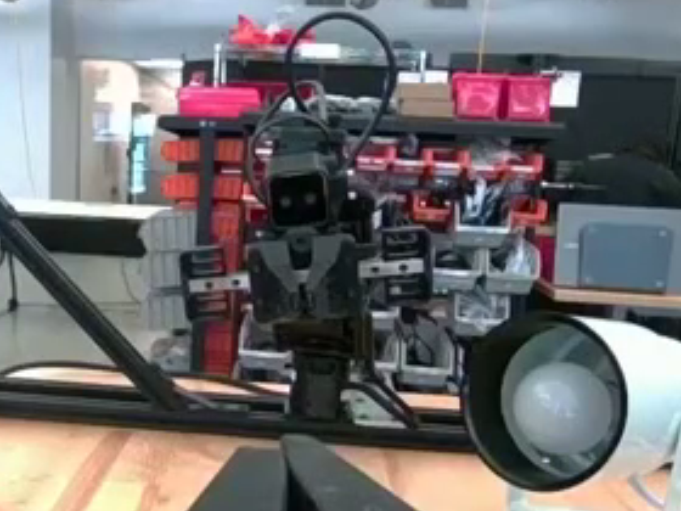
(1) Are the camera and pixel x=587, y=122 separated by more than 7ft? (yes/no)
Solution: Yes.
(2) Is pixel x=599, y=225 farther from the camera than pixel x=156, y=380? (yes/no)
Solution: Yes.
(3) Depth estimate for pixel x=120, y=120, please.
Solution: About 15.1ft.
